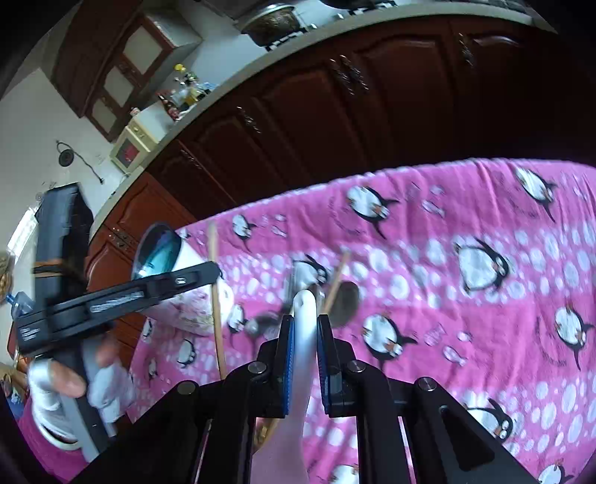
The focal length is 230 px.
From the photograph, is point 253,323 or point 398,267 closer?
point 398,267

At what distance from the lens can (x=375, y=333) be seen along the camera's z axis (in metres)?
0.197

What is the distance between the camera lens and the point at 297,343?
108 millimetres

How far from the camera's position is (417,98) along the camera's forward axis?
54.5 centimetres

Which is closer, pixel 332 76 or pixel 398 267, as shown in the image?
pixel 398 267

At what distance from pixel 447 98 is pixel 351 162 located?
48.1cm

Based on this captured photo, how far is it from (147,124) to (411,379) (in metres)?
1.708

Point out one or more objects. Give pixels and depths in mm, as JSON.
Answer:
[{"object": "white utensil handle", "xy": [304, 335], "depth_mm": 109}, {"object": "cup", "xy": [160, 253], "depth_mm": 306}, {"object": "countertop", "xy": [209, 101], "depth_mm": 687}]

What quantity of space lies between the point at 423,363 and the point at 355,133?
820 mm

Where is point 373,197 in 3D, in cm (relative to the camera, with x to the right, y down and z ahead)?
(7.7, -7.1, 22.7)

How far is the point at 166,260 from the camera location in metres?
0.308

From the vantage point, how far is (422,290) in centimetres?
19.2

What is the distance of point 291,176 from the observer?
3.255ft

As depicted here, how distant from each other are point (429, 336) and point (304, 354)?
4.93 inches

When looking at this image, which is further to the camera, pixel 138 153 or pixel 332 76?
pixel 138 153

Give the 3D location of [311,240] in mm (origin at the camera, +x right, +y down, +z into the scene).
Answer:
(14, -29, 276)

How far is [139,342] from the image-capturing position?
407 millimetres

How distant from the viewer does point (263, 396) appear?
6.7cm
